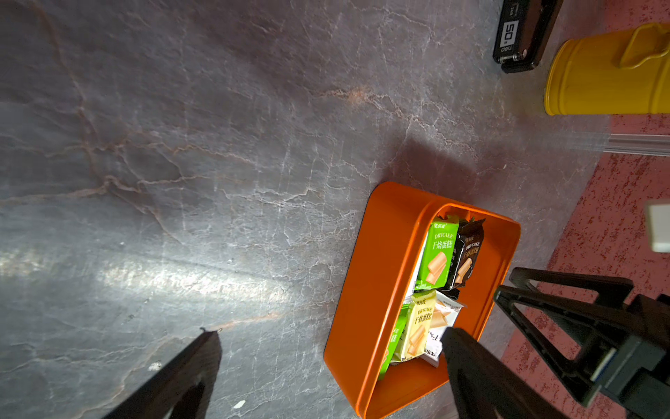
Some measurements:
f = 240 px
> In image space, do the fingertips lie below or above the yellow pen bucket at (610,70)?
below
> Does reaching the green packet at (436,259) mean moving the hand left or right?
right
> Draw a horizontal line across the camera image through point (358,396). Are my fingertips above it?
yes
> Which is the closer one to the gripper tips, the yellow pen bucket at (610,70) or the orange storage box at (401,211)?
the orange storage box
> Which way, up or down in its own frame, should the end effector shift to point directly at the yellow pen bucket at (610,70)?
up
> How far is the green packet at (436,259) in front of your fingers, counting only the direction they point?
12.5 centimetres
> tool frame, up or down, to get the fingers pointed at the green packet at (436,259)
down
